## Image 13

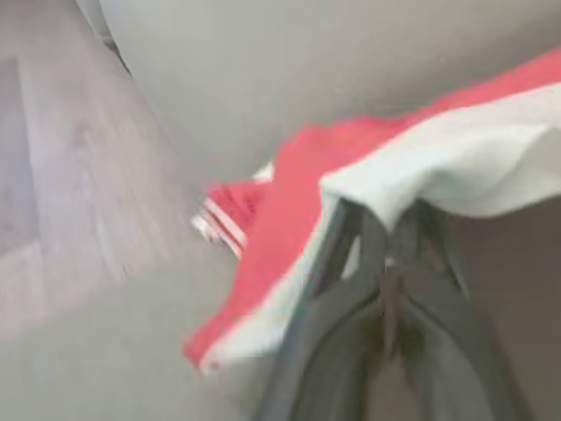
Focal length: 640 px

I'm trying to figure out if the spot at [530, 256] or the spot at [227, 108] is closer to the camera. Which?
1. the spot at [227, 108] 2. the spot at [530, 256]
2.
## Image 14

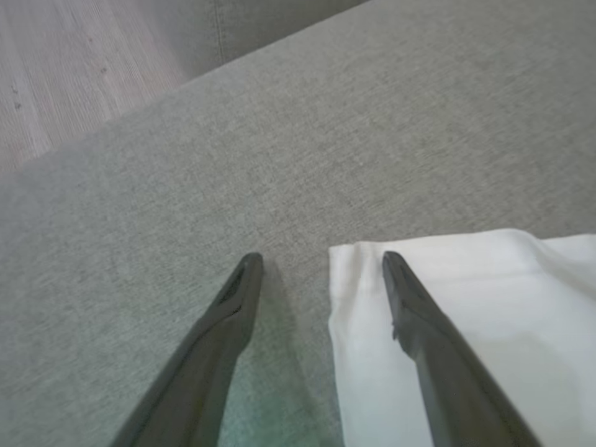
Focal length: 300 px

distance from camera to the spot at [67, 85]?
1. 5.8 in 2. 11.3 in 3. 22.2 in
3.
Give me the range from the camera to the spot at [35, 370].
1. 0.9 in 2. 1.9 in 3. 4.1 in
3.
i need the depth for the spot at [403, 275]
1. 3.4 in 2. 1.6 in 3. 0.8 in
1.
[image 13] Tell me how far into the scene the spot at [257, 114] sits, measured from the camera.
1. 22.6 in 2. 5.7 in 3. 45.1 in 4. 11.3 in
1.
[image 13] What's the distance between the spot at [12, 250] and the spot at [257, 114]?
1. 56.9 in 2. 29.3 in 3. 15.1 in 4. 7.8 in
2.
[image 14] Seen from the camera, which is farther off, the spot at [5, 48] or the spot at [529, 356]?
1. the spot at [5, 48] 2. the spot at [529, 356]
1.
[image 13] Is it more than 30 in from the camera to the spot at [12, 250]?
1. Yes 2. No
1.
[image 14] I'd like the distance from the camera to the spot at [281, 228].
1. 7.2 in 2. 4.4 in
2.
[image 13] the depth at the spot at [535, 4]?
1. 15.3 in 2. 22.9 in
2.
